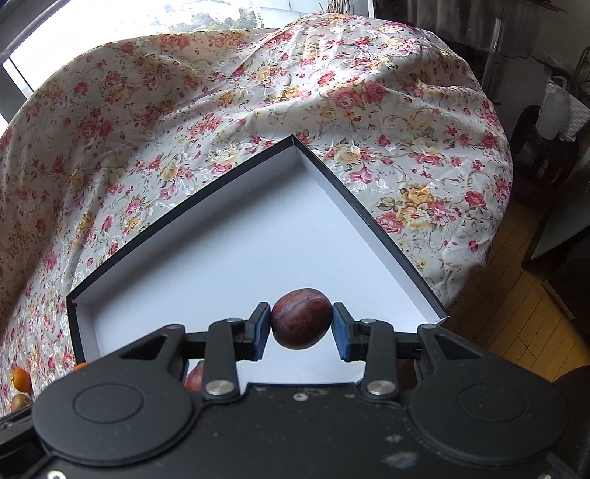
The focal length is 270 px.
<question>Compute the depth of the point at (451, 129) in camera coordinates. Give it in cm. Tell me briefly.</question>
<answer>Looks like 26 cm.</answer>
<question>Work out which of the point at (268, 353) and the point at (270, 169) is closer to the camera. Answer in a sentence.</question>
<answer>The point at (268, 353) is the nearer one.</answer>
<question>If you measured from the camera, how much farther would the point at (179, 19) be than the point at (441, 285) in cm? Tell me briefly.</question>
<answer>216 cm behind.</answer>
